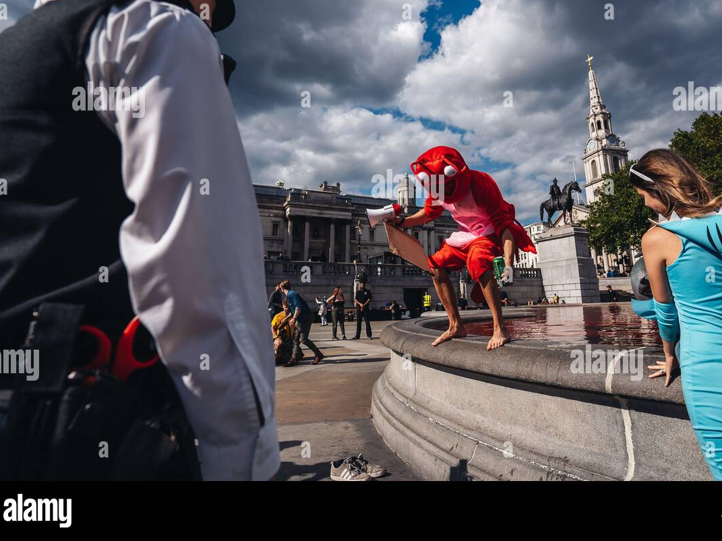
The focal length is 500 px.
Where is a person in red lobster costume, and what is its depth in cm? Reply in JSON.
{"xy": [472, 236], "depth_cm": 314.8}
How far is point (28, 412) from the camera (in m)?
1.08
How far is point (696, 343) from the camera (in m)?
1.74
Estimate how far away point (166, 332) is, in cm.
110.8
